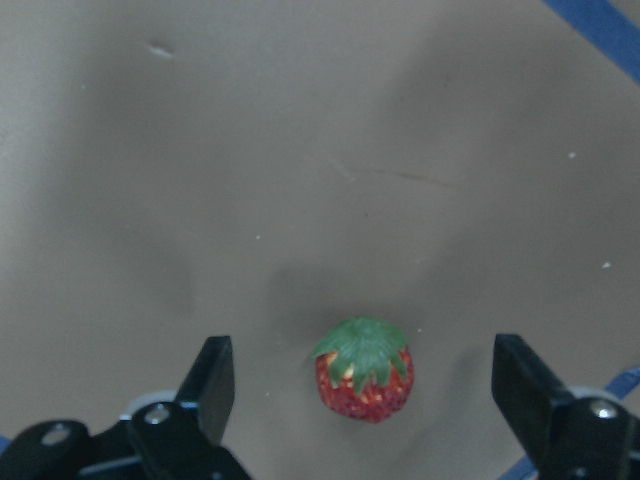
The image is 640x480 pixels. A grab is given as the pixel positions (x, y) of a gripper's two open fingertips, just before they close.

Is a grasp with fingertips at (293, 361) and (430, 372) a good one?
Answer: Yes

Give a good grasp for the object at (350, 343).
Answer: [[282, 338], [446, 359]]

